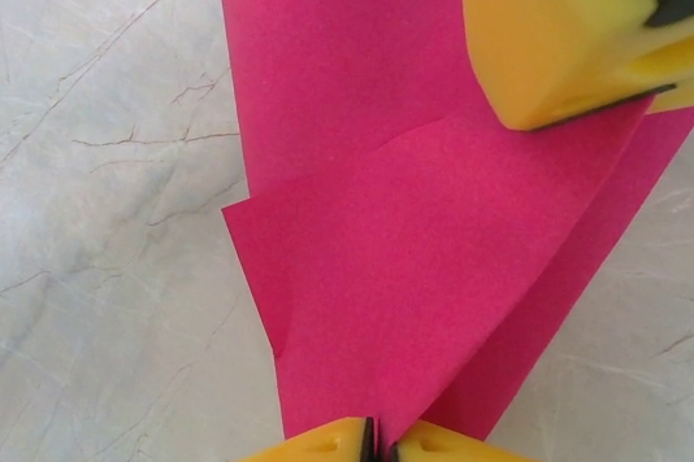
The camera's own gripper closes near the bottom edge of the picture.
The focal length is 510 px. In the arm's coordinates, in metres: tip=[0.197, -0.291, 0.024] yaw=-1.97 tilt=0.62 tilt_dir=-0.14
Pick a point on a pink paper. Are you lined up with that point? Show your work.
Pink paper: pixel (421, 243)
Where the gripper would land if it went straight down: (388, 433)
Gap right in the picture ≈ 0.008 m
Gap up in the picture ≈ 0.037 m
Picture right, in the arm's axes = (cos(yaw), sin(yaw)) = (cos(-1.97), sin(-1.97)) = (-0.389, -0.921)
Picture up, in the arm's axes = (-sin(yaw), cos(yaw)) = (0.921, -0.389)
Move = gap right × picture right + gap up × picture up = 0.008 × (-0.389, -0.921) + 0.037 × (0.921, -0.389) = (0.031, -0.022) m
New position = tip + move = (0.197, -0.291) + (0.031, -0.022) = (0.228, -0.313) m
Distance to move = √(0.031² + (-0.022)²) = 0.038 m
Lined up (within 0.02 m)? 0.038 ≥ 0.02, so no
